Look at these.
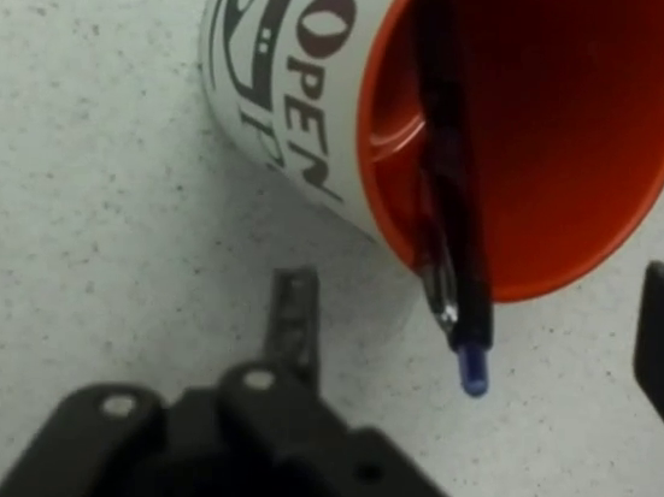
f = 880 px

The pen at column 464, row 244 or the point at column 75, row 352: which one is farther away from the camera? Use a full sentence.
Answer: Ranking the pen at column 464, row 244 and the point at column 75, row 352 by depth, the farther comes out as the point at column 75, row 352.
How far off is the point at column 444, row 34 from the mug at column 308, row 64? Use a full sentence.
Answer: The distance from the mug at column 308, row 64 to the point at column 444, row 34 is 5.6 cm.
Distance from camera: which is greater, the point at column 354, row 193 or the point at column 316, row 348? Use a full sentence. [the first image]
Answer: Given the point at column 354, row 193 and the point at column 316, row 348, the farther one from the lens is the point at column 354, row 193.
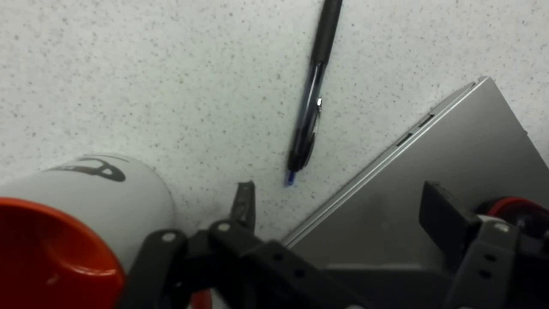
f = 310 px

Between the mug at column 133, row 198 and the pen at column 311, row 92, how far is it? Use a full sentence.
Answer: The pen at column 311, row 92 and the mug at column 133, row 198 sit about 12.2 cm from each other.
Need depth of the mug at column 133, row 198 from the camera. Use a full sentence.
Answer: Relative to the camera, the mug at column 133, row 198 sits at a depth of 14.9 cm.
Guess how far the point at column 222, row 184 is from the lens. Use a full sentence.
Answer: The camera sees the point at column 222, row 184 at a depth of 20.9 cm.
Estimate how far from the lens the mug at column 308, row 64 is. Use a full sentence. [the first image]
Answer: The mug at column 308, row 64 has a depth from the camera of 18.0 cm.
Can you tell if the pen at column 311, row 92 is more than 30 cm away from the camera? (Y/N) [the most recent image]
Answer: N
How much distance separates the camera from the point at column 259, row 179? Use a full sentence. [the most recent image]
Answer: The estimated depth of the point at column 259, row 179 from the camera is 21.3 cm.
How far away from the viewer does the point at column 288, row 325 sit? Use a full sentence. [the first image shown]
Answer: The range from the camera to the point at column 288, row 325 is 14.1 cm.
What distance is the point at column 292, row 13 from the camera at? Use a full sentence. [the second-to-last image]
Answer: The camera is separated from the point at column 292, row 13 by 18.9 cm.
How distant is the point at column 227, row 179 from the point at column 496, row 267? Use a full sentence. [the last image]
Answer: As the crow flies, the point at column 496, row 267 to the point at column 227, row 179 is 15.4 cm.
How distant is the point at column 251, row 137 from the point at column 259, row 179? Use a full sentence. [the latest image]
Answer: Going straight from the point at column 259, row 179 to the point at column 251, row 137 covers 2.9 cm.
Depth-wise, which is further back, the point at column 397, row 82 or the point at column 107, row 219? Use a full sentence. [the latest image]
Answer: Checking the point at column 397, row 82 against the point at column 107, row 219, the farther from the camera turns out to be the point at column 397, row 82.
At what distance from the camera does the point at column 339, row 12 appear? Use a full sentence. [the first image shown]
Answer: The point at column 339, row 12 is at a depth of 17.2 cm.
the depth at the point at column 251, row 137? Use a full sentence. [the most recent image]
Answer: Along the camera's viewing axis, the point at column 251, row 137 is 20.7 cm out.
